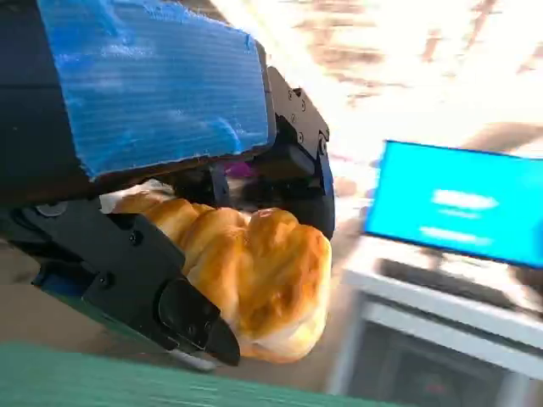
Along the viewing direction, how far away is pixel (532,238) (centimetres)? 105.6 cm
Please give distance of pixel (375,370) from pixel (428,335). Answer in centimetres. 27.3 cm
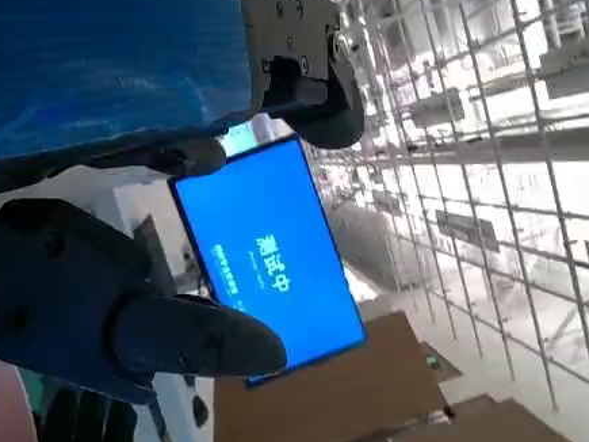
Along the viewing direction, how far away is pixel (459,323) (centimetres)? 515.9 cm
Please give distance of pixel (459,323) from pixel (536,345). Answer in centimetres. 103.5 cm
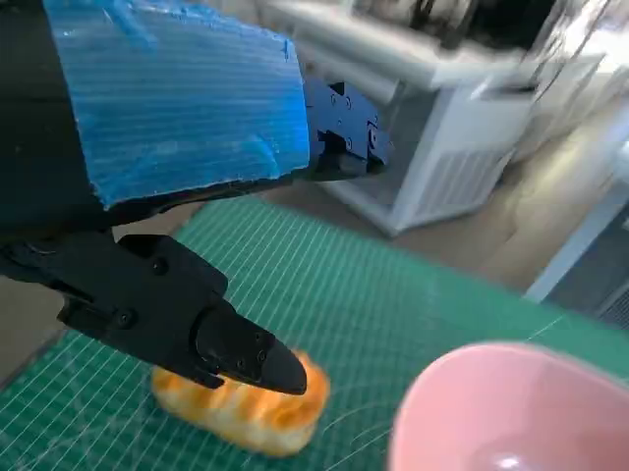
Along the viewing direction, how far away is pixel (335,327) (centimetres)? 32.5 cm
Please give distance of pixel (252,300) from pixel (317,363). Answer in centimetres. 7.8 cm
